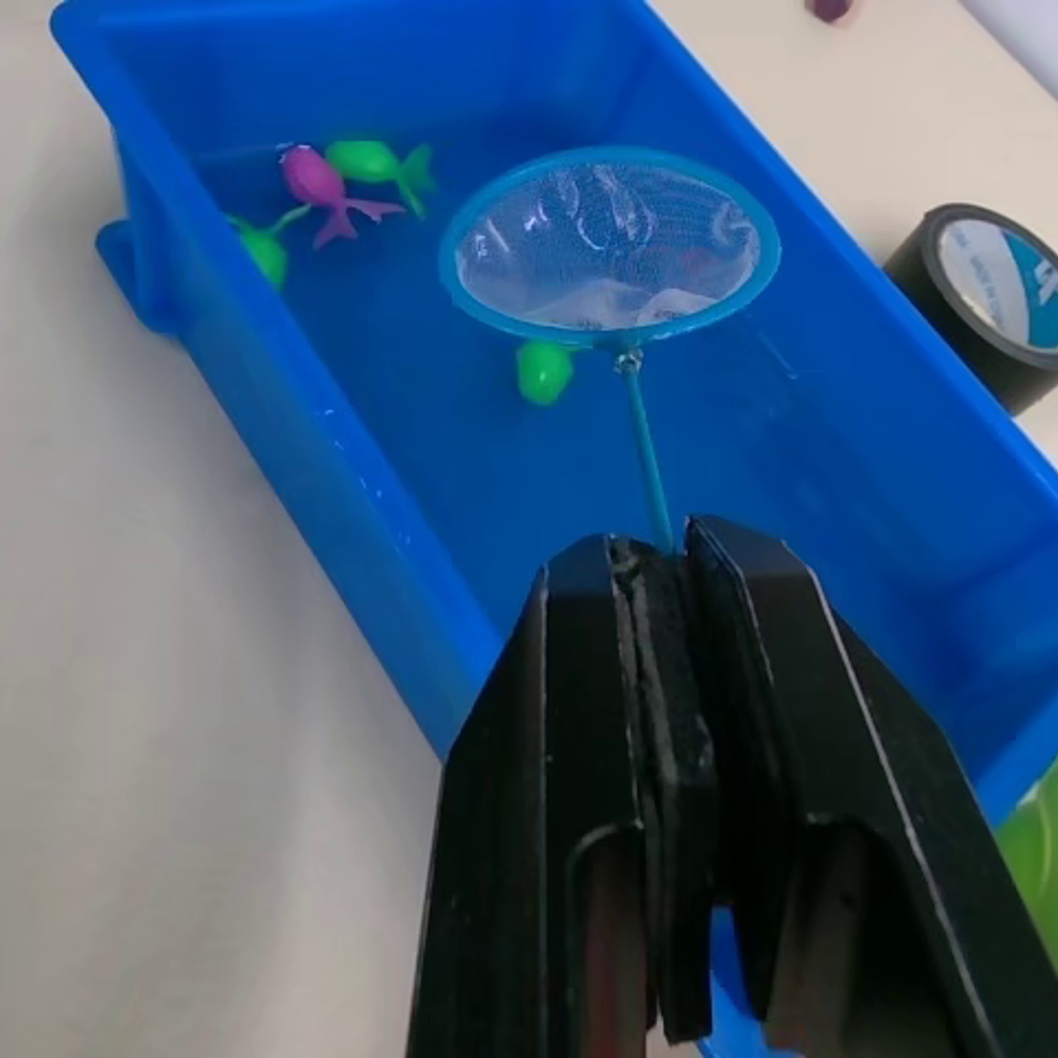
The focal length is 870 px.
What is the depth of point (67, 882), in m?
0.178
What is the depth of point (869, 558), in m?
0.284
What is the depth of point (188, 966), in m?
0.178
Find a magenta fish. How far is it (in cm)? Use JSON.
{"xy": [318, 184], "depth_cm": 25.7}
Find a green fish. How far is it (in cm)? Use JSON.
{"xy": [541, 371], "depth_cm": 25.1}
